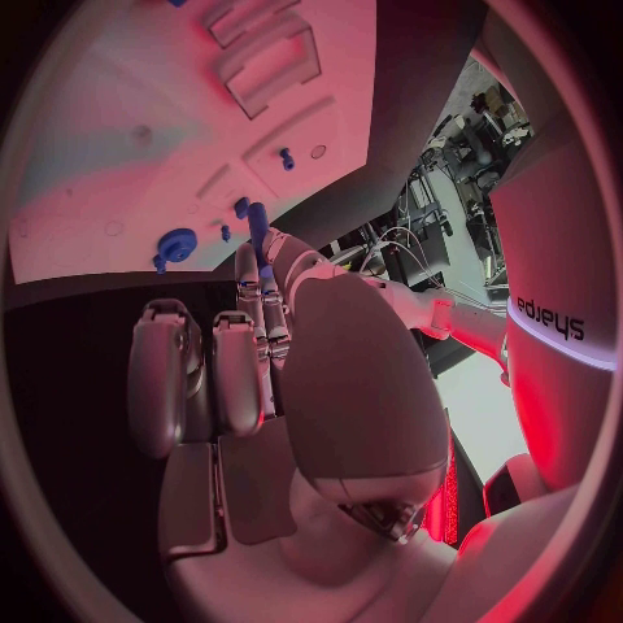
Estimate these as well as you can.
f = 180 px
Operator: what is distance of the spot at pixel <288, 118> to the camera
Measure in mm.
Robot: 132
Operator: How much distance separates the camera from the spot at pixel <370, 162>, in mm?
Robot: 272
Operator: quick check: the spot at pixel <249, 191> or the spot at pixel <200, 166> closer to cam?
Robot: spot at pixel <200, 166>
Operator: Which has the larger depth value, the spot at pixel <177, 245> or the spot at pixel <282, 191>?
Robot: spot at pixel <282, 191>
